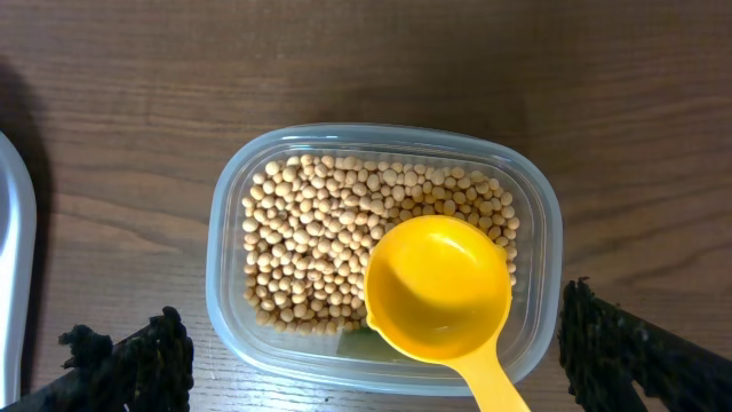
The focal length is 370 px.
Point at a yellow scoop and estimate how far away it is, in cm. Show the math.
Pixel: (438, 282)
Edges: (372, 328), (509, 308)
Size in the image = √((509 − 372)² + (328 − 308)²) = 138 px
Physical size ≈ 6.1 cm
Distance from the camera = focal length × physical size ÷ size in the image = 370 × 6.1 ÷ 138 = 16.4 cm
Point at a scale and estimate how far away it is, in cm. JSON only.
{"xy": [16, 187], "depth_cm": 23.1}
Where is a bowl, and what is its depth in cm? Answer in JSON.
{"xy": [349, 359], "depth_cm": 17.6}
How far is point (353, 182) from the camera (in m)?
0.19
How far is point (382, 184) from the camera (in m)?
0.19
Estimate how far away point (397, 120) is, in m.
0.24
